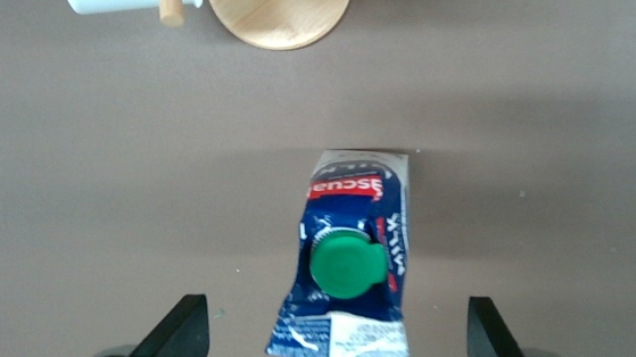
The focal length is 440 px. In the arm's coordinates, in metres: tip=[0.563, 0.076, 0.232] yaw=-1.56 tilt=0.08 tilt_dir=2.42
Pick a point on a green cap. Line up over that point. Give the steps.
Green cap: pixel (347, 262)
Going straight down, the gripper lands at: (348, 275)
Gap right in the picture: about -0.001 m
Gap up in the picture: about 0.007 m
Picture right, in the arm's axes = (cos(yaw), sin(yaw)) = (cos(-1.56), sin(-1.56)) = (0.011, -1.000)
Picture up, in the arm's axes = (-sin(yaw), cos(yaw)) = (1.000, 0.011)
Move = gap right * picture right + gap up * picture up = -0.001 * (0.011, -1.000) + 0.007 * (1.000, 0.011) = (0.007, 0.001) m
New position = tip + move = (0.563, 0.076) + (0.007, 0.001) = (0.570, 0.077) m
Distance to move = sqrt(0.007^2 + 0.001^2) = 0.007 m
Lined up before moving (within 0.02 m)? 0.007 < 0.02, so yes
